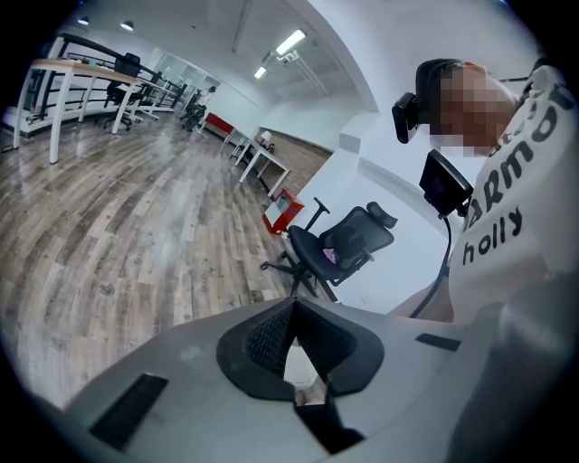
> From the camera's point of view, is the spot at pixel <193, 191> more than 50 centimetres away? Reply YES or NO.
YES.
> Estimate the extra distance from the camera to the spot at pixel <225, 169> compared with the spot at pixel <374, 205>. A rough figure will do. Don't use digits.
One hundred fifteen centimetres.
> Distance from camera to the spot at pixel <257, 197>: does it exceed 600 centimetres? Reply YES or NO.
NO.
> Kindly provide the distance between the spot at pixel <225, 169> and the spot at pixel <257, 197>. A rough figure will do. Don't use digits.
Ninety-one centimetres.
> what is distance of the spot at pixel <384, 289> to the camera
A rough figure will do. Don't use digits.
One hundred fifteen centimetres.
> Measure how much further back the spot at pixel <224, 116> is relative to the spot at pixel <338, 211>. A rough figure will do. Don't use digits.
Two hundred twenty-three centimetres.
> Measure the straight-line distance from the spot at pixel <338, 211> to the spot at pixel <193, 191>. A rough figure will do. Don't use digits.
One hundred seventy-six centimetres.
